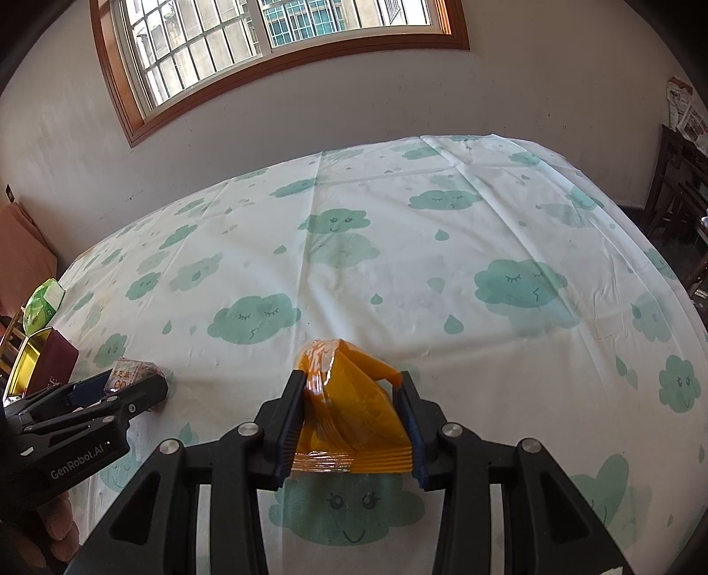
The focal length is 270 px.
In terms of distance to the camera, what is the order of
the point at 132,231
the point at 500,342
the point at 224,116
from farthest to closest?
1. the point at 224,116
2. the point at 132,231
3. the point at 500,342

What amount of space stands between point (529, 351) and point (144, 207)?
1642 millimetres

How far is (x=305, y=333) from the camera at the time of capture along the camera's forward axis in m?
0.164

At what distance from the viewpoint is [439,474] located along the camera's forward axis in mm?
62

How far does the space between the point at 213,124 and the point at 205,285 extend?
1064 mm

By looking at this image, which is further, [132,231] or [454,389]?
[132,231]

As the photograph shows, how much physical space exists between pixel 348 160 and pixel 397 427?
370 mm

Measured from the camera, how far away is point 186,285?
0.756 feet

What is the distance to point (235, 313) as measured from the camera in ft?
0.619

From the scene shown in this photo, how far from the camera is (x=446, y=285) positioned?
0.544 feet

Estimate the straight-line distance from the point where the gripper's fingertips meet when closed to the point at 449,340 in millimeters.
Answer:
58

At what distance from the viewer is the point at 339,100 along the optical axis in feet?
2.669

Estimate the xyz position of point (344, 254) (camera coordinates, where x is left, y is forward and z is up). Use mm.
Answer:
(3, 206, 39)

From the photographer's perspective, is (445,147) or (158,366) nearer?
(158,366)

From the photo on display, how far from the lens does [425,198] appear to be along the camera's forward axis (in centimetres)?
24.2

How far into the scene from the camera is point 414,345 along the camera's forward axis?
14.3 centimetres

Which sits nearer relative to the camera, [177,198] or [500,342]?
[500,342]

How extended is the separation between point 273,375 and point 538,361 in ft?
0.487

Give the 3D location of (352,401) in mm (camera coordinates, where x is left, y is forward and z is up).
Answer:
(-1, 92, -34)

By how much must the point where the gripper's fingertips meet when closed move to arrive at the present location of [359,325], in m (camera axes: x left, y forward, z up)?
(-0.005, 0.030, 0.025)

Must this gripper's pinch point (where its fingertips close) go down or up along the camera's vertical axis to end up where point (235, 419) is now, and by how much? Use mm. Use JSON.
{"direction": "down", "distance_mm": 26}

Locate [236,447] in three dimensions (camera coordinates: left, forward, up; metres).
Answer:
(0.033, 0.067, -0.041)

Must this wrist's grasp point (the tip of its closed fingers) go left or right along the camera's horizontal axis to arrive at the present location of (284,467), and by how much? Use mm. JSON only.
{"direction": "left", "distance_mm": 21}

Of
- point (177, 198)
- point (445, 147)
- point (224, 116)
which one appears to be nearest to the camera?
point (445, 147)

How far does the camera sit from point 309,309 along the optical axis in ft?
0.575

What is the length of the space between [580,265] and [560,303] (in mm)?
54

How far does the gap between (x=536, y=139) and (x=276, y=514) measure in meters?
1.419
